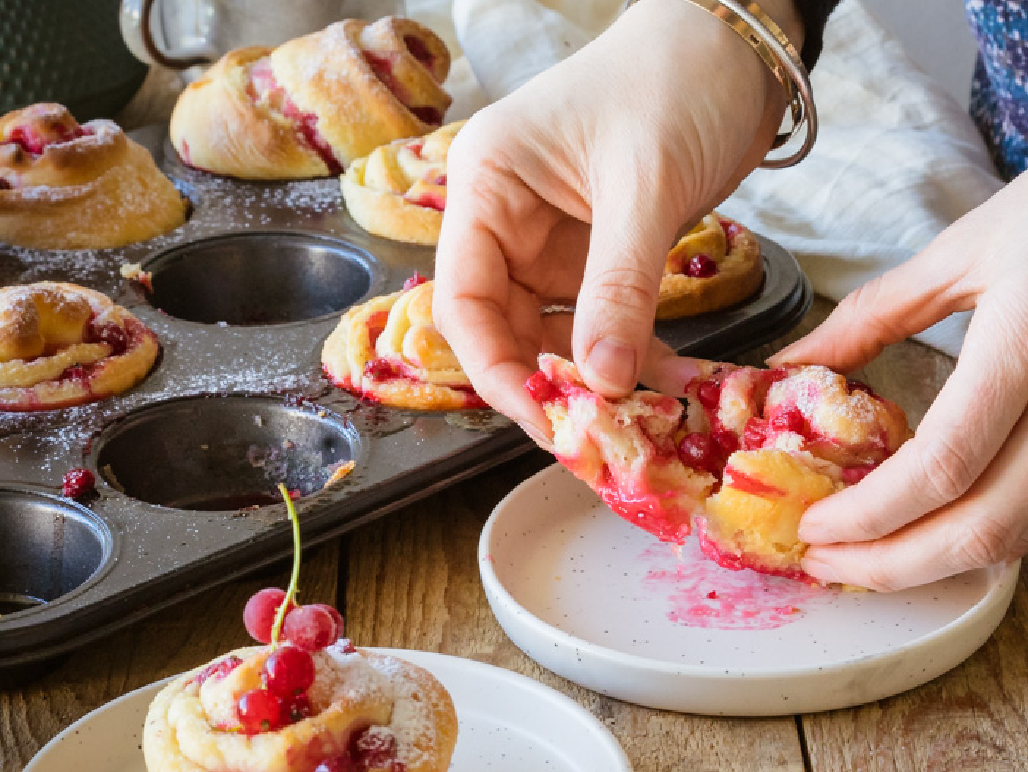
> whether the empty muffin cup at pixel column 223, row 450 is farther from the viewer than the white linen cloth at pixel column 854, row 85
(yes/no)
No.
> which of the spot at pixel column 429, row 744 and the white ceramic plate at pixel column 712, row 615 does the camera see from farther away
The white ceramic plate at pixel column 712, row 615.
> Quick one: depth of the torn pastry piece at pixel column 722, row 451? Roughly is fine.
0.66 m.
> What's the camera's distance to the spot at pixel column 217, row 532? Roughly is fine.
0.62 m.
